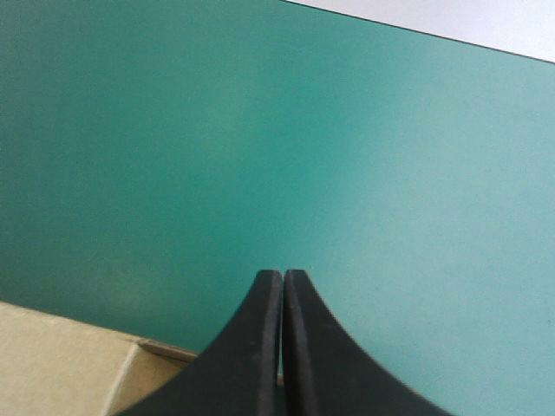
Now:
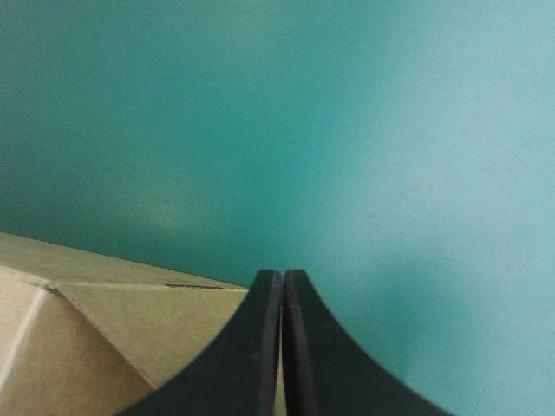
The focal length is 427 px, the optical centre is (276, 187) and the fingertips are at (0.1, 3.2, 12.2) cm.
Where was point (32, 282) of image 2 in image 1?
[126, 339]
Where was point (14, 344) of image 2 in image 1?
[113, 387]
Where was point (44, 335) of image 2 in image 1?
[133, 381]
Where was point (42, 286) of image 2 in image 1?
[135, 342]
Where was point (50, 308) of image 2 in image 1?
[139, 359]
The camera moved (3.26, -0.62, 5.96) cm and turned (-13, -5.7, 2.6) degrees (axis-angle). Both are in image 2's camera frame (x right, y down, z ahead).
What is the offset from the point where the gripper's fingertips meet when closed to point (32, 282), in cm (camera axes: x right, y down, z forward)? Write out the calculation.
In image 1: (126, 339)
Lens distortion: small
With the camera's turn undone = (126, 339) rotated by (13, 5.7, -2.6) degrees = (183, 239)
Disparity in x = 183 - 32 = 151 px
Pixels from centre = 183 - 276 = -93 px
Depth = (focal length × move right - pixels from centre × move ahead) / disparity = (427 × 3.26 - (-93) × 5.96) / 151 = (1392.02 - (-554.28)) / 151 = 1946.3 / 151 = 12.9 cm
Right of the camera = (x - centre x) × depth / focal length = (32 - 276) × 12.9 / 427 = -7.4 cm
Down from the camera = (y - centre y) × depth / focal length = (282 - 187) × 12.9 / 427 = 2.9 cm
From the fingertips = (right, down, depth) - fingertips = (-7.4, 2.9, 12.9) - (0.1, 3.2, 12.2) = (-7.5, -0.3, 0.7) cm
Between the fingers? no
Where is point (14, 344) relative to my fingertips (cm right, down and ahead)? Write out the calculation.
In image 1: (113, 387)
Lens distortion: small
With the camera's turn undone = (113, 387) rotated by (13, 5.7, -2.6) degrees = (176, 280)
Disparity in x = 176 - 14 = 162 px
Pixels from centre = 176 - 276 = -100 px
Depth = (focal length × move right - pixels from centre × move ahead) / disparity = (427 × 3.26 - (-100) × 5.96) / 162 = (1392.02 - (-596)) / 162 = 1988.02 / 162 = 12.3 cm
Right of the camera = (x - centre x) × depth / focal length = (14 - 276) × 12.3 / 427 = -7.5 cm
Down from the camera = (y - centre y) × depth / focal length = (344 - 187) × 12.3 / 427 = 4.5 cm
From the fingertips = (right, down, depth) - fingertips = (-7.5, 4.5, 12.3) - (0.1, 3.2, 12.2) = (-7.6, 1.3, 0.1) cm
Between the fingers? no
